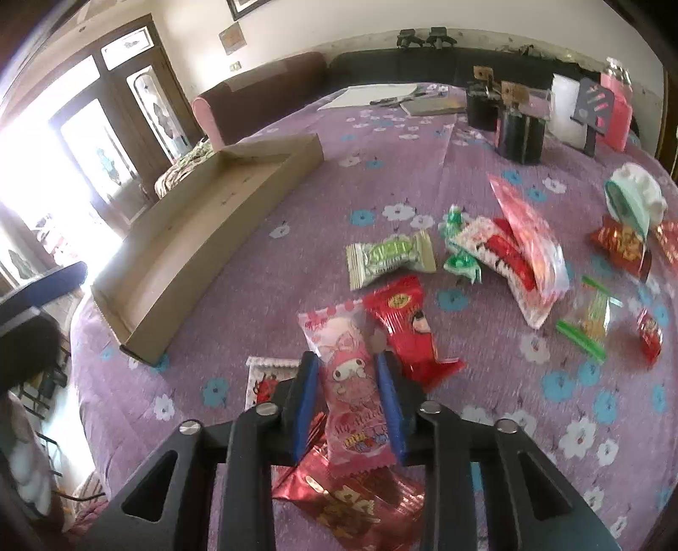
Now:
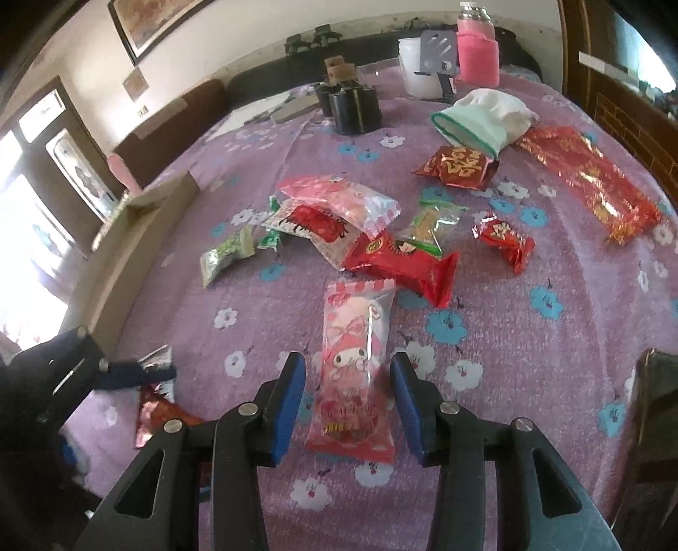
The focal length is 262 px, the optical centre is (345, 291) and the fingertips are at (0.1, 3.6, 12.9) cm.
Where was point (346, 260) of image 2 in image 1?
[540, 317]
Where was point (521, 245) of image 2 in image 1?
[660, 344]
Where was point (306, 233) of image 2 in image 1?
[509, 273]
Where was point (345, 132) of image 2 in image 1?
[508, 155]
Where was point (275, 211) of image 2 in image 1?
[458, 226]
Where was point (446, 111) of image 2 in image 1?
[616, 182]
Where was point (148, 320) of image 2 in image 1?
[248, 303]
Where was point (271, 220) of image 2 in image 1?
[462, 239]
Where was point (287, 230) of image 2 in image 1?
[487, 261]
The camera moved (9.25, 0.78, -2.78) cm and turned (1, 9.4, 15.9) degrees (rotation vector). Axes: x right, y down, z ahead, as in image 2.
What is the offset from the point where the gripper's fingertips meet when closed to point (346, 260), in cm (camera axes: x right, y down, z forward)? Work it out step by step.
Match in image 1: (540, 317)
Lens distortion: too large to triangulate
Depth ≈ 16.1 cm
Right of the camera = (x - centre x) · depth / focal length = (346 - 345) · 16.1 / 262 = 0.1 cm
Down from the camera = (y - centre y) · depth / focal length = (260 - 291) · 16.1 / 262 = -1.9 cm
From the fingertips = (right, down, depth) - fingertips = (0.1, -1.9, 16.1) - (0.1, 3.6, 12.9) = (0.0, -5.5, 3.2) cm
If I closed now, would that point be between the fingertips? no
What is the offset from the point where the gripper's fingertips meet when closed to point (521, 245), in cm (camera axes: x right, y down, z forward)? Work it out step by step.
Match in image 1: (660, 344)
Lens distortion: too large to triangulate
Depth ≈ 12.9 cm
Right of the camera ≈ 10.5 cm
Down from the camera ≈ -2.8 cm
From the fingertips = (right, down, depth) - fingertips = (10.5, -2.8, 12.9) - (0.1, 3.6, 12.9) = (10.4, -6.4, 0.0) cm
If I closed now, would that point be between the fingertips? no
